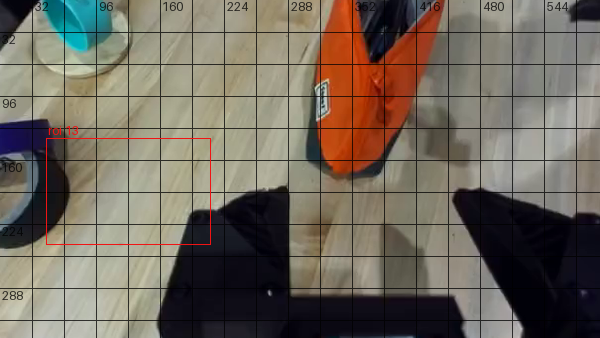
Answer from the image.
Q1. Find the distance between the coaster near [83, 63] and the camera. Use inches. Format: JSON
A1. {"value_in": 15.0}

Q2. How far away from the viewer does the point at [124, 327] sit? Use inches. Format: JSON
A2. {"value_in": 12.0}

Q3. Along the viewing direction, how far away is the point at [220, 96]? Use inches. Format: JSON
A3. {"value_in": 15.2}

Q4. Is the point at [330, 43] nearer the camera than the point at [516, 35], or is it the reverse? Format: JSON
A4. {"value": "point at [330, 43]"}

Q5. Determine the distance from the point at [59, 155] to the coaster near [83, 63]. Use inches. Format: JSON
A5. {"value_in": 4.1}

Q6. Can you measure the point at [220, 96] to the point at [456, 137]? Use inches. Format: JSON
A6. {"value_in": 10.0}

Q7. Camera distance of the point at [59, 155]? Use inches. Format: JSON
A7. {"value_in": 14.0}

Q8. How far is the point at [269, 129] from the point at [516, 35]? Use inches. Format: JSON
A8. {"value_in": 12.5}

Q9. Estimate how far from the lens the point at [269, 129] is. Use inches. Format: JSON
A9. {"value_in": 14.8}

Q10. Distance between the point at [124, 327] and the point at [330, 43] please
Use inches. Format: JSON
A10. {"value_in": 12.2}

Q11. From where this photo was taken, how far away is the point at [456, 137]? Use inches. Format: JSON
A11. {"value_in": 15.2}

